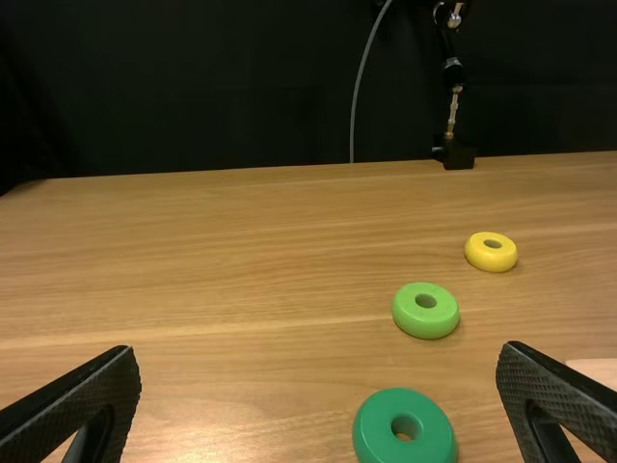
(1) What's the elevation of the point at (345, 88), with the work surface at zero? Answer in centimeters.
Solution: 10.3
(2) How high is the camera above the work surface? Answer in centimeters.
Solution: 22.3
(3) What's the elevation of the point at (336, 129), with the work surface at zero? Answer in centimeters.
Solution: 3.4
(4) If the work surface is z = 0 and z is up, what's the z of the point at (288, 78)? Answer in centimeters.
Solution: 12.2
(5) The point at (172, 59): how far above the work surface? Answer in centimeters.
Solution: 15.8
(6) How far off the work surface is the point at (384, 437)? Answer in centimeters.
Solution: 2.0
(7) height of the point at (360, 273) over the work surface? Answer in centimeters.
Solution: 0.0
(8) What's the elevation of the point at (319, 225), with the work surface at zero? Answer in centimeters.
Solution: 0.0
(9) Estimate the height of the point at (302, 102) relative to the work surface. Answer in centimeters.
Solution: 8.2
